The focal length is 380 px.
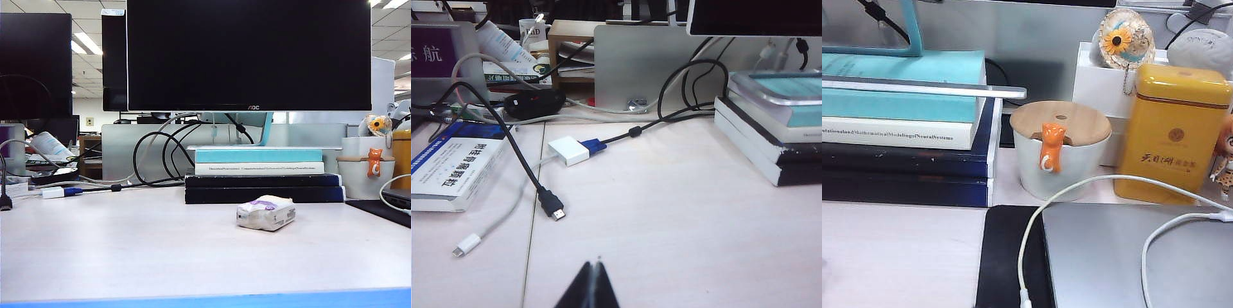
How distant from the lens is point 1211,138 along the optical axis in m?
0.367

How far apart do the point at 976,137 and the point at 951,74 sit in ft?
0.263

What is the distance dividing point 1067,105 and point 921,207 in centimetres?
19.2

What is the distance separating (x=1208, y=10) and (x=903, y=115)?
1.432ft

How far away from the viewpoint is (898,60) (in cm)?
46.4

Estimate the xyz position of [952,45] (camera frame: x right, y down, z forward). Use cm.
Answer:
(-11.5, -16.5, 58.2)

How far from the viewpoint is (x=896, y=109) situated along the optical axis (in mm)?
374

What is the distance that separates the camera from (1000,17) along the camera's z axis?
56.7 centimetres

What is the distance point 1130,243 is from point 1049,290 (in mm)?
83

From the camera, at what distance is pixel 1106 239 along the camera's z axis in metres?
0.315

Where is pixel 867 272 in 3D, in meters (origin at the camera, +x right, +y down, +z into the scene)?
(-0.127, 0.093, 0.294)

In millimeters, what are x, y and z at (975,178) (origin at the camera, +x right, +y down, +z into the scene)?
(-51, 24, 373)

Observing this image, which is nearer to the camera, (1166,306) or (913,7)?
(1166,306)

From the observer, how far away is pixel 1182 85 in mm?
351

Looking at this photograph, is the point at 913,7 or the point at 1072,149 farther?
the point at 913,7

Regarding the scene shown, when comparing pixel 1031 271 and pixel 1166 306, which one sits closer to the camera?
pixel 1166 306

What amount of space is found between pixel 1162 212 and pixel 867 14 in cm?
43.8

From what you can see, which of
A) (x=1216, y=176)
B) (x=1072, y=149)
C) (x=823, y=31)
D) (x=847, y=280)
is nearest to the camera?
(x=847, y=280)

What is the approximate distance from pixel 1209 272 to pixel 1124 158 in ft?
0.473

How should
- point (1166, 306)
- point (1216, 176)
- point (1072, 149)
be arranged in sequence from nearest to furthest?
point (1166, 306), point (1072, 149), point (1216, 176)

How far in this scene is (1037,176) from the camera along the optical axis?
1.249 ft

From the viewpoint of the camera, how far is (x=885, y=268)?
11.76 inches

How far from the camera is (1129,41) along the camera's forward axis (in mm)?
405
